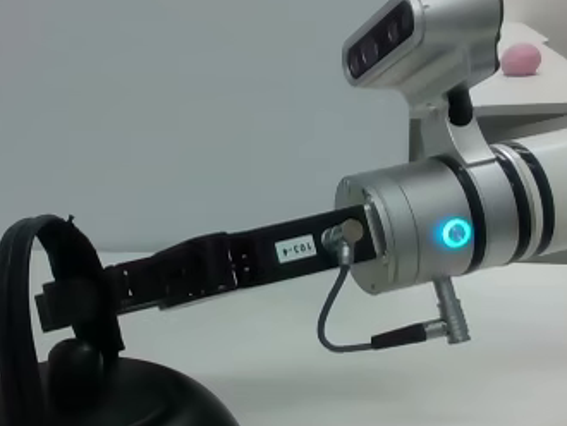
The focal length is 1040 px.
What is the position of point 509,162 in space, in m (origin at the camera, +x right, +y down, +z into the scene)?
(0.095, -0.022, 0.460)

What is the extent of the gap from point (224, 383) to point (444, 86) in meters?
0.24

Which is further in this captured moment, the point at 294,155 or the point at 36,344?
the point at 294,155

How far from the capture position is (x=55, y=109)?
0.83 meters

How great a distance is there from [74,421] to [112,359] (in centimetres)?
5.5

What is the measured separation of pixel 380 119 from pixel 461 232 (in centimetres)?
36.1

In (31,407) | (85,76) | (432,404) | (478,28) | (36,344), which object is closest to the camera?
(31,407)

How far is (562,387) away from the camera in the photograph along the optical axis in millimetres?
598

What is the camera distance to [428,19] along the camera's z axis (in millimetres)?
427

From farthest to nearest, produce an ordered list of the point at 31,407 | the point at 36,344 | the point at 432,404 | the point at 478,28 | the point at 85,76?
the point at 85,76
the point at 36,344
the point at 432,404
the point at 478,28
the point at 31,407

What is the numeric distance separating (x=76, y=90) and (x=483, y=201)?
1.482 feet

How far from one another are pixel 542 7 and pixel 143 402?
250.3 centimetres

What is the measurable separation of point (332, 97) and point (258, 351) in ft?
0.78

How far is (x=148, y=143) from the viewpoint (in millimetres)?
828

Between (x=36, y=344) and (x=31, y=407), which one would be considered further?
(x=36, y=344)

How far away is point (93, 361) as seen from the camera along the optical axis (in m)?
0.38

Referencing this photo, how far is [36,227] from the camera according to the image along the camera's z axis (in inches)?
14.80

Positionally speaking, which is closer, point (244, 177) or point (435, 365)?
point (435, 365)

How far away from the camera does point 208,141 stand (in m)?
0.82

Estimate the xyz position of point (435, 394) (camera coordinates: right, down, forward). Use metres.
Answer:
(0.083, 0.100, 0.590)

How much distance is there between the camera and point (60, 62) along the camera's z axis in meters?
0.81

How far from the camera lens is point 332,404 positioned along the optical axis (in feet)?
1.90

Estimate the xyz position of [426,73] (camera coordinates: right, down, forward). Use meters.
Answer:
(0.060, -0.060, 0.455)
